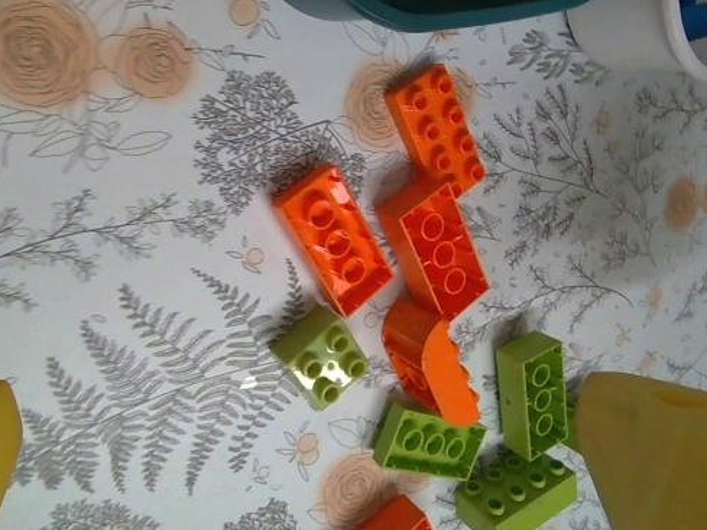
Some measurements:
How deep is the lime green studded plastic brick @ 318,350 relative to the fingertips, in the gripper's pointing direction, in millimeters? 120 mm
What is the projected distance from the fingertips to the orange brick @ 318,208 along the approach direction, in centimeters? 14.9 cm
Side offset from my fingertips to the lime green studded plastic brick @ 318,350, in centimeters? Right 1.1 cm
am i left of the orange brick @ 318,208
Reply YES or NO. YES
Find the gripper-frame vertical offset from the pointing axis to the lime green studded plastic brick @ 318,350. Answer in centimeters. Down 9.4 cm
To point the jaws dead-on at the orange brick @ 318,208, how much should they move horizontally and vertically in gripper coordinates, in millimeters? Right 11 mm, then down 40 mm
